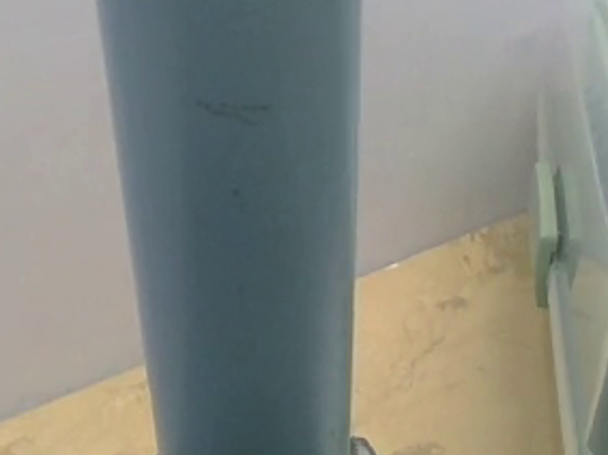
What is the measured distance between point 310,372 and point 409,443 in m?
0.508

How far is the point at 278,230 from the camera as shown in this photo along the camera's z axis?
7.2cm

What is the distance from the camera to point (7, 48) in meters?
0.520

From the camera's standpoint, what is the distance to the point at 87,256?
1.965 ft

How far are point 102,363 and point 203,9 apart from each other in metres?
0.600

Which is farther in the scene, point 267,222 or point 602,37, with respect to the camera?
point 602,37

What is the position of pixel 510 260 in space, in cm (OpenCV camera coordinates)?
(16.4, 2.7, 73.2)

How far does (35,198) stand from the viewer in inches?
22.21

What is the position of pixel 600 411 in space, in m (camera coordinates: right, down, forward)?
(0.128, 0.079, 0.390)

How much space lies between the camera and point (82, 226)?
58.9 centimetres

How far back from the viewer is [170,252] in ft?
0.240

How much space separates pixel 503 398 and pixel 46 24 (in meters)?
0.362

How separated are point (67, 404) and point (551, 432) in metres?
0.321

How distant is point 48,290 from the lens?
1.949ft

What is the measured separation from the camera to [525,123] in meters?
0.749

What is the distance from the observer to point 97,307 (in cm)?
61.8

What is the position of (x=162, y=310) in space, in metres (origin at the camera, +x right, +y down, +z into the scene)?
(-0.012, 0.007, 0.076)

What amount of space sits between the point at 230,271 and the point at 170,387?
0.015m

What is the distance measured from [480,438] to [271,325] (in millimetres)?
522
